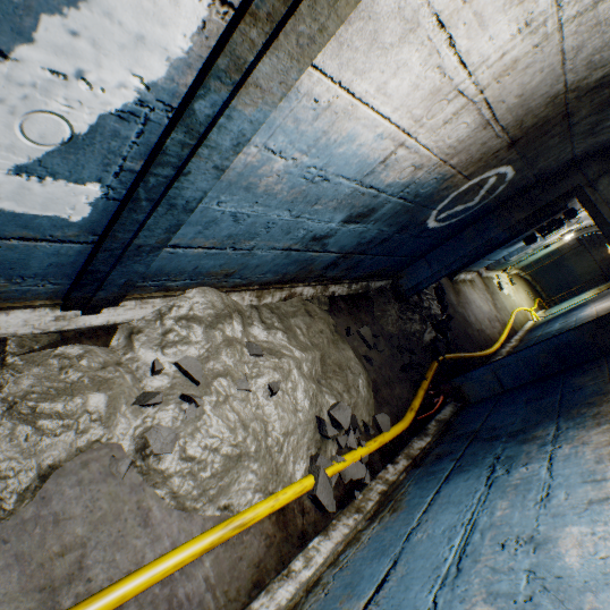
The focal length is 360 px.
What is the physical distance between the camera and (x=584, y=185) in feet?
10.6

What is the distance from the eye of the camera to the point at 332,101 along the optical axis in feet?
4.24

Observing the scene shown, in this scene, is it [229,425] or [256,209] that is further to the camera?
[229,425]

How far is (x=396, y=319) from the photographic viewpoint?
13.9ft

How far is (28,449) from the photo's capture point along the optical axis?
1.42 metres

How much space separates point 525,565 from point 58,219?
1.96 meters

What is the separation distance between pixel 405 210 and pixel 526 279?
46.5 feet

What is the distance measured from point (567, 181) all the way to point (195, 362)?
3.64m

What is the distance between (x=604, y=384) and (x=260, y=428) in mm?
2406

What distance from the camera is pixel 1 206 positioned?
1111mm

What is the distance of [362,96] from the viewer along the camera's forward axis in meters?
1.33

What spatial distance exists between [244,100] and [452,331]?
16.9ft

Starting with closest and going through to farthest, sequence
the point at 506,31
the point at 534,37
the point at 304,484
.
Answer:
the point at 506,31
the point at 534,37
the point at 304,484

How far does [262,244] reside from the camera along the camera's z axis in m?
2.08

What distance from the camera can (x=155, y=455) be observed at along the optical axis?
5.78 ft

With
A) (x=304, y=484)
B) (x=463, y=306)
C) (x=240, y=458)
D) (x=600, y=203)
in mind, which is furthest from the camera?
(x=463, y=306)

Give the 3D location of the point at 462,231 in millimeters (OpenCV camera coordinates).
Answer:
(1737, -805, 3921)

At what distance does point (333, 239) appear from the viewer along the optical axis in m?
2.49

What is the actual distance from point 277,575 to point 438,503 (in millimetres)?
932

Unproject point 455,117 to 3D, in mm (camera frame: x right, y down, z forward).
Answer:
(737, -915, 1736)

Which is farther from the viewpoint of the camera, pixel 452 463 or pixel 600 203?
pixel 600 203

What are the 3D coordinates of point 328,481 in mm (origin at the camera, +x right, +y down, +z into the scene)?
(158, 1149, 2368)

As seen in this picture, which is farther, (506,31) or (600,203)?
(600,203)
